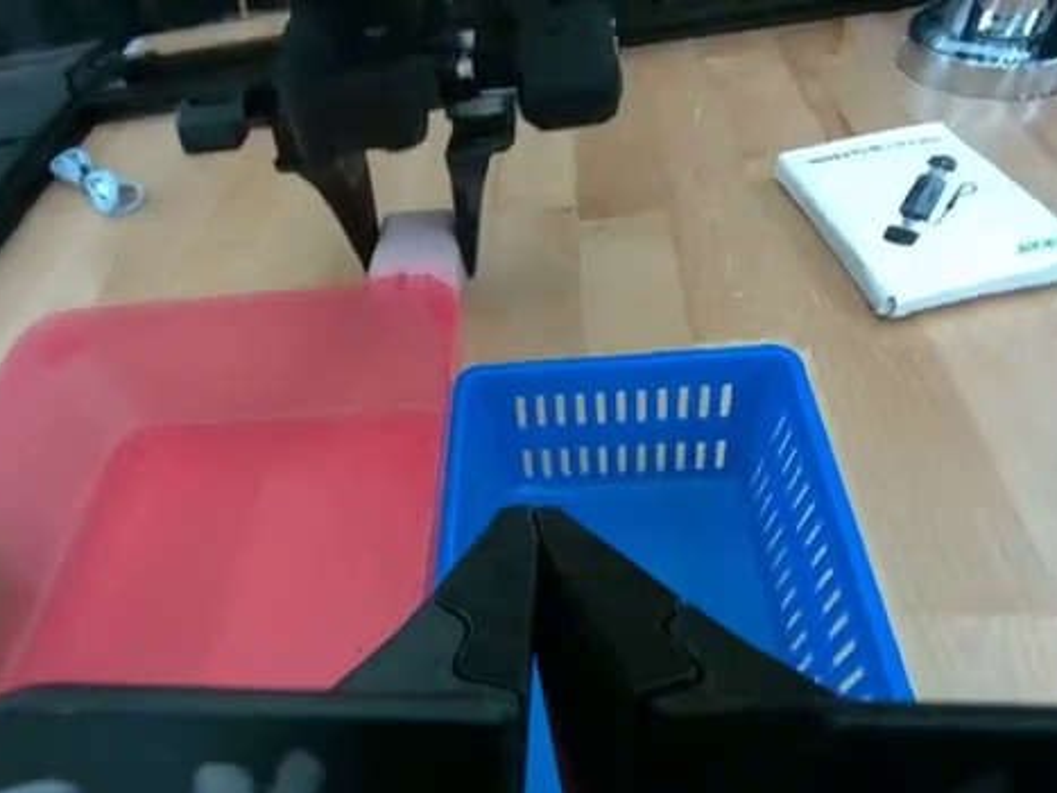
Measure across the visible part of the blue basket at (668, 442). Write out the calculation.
Actual size ≈ 12.3 cm
Opposite edges: (456, 412), (859, 535)
Size in the image = √((859 - 456)² + (535 - 412)²) = 421 px
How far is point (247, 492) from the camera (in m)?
0.314
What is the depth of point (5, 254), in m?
0.485
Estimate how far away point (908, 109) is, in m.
0.421
